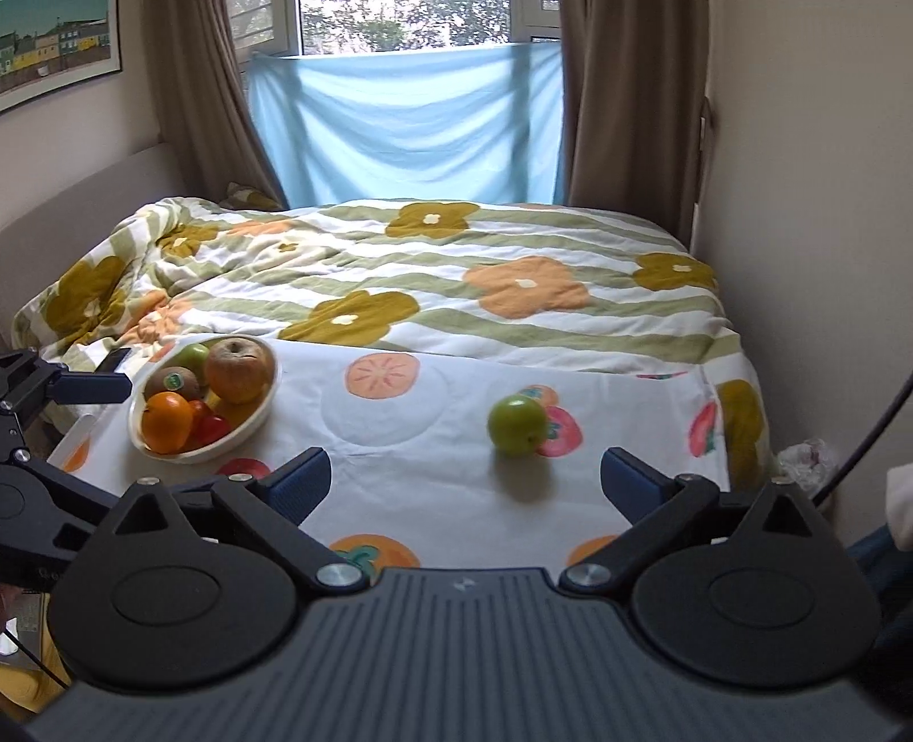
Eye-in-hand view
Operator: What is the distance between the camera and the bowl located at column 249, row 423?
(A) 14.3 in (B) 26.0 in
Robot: (A) 14.3 in
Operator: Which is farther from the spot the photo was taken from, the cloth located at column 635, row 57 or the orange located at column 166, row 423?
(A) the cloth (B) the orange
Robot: (A) the cloth
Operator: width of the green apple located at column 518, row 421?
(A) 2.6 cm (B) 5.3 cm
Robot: (B) 5.3 cm
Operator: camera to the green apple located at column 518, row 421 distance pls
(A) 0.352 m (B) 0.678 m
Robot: (A) 0.352 m
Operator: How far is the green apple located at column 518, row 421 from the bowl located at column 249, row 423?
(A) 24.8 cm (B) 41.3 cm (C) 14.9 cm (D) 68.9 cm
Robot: (A) 24.8 cm
